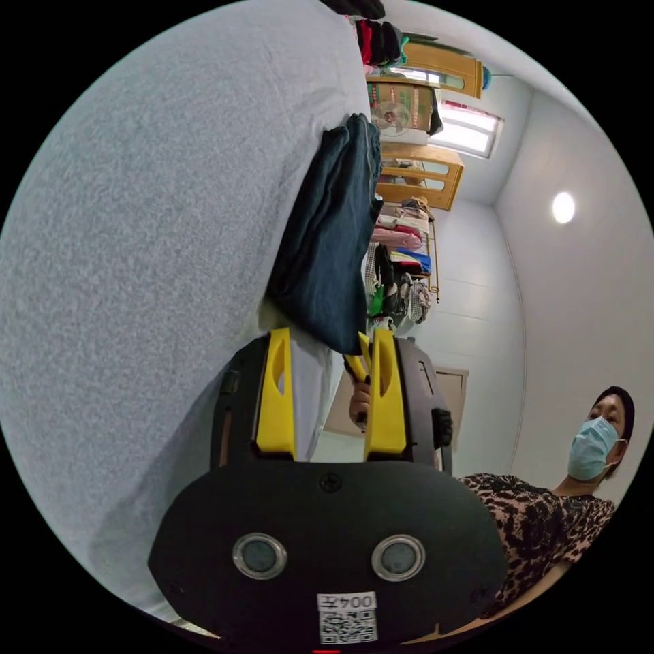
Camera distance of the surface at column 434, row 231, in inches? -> About 105.4 inches from the camera.
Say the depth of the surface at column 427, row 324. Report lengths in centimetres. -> I'd say 233.7 centimetres.
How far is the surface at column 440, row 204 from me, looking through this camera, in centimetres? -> Roughly 268.8 centimetres from the viewpoint.
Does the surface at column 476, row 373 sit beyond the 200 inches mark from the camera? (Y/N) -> N.
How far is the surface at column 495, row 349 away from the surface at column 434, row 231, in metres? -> The distance is about 2.094 metres.
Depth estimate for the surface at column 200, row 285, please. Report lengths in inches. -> I'd say 3.4 inches.
